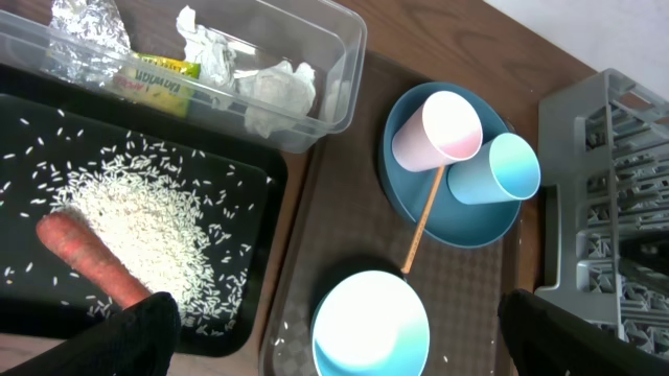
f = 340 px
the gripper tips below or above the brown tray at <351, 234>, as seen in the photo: below
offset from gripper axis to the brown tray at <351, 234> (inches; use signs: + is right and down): (1, 6)
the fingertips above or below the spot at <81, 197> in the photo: below
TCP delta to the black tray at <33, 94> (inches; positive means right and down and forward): (-10, -1, 9)
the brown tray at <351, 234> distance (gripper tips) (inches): 11
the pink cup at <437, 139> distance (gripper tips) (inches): 12
